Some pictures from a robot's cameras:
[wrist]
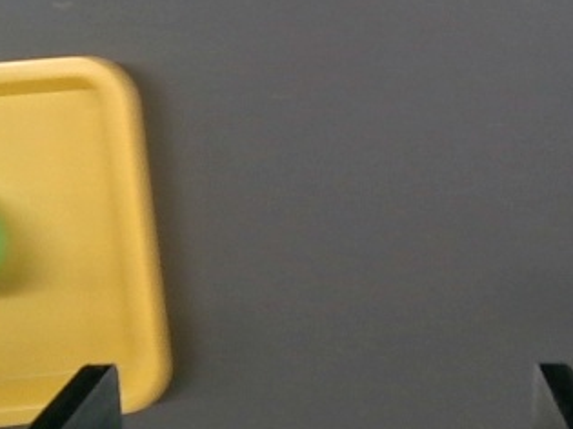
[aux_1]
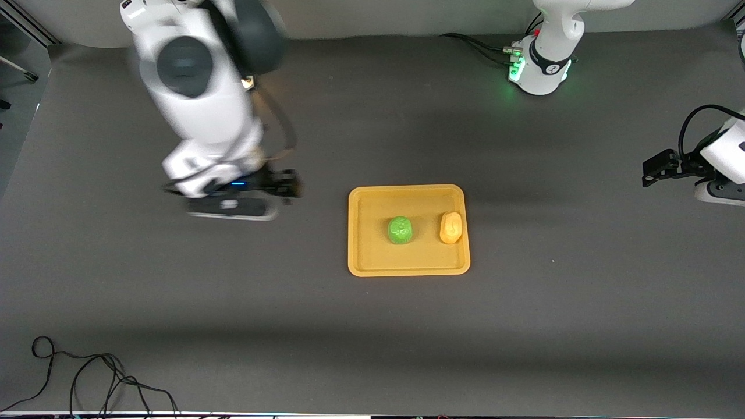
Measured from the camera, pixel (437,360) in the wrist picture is 57 centimeters away.
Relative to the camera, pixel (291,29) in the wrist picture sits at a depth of 52 centimeters.
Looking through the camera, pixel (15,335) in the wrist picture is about 58 centimeters away.
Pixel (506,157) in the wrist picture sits 53 centimeters from the camera.
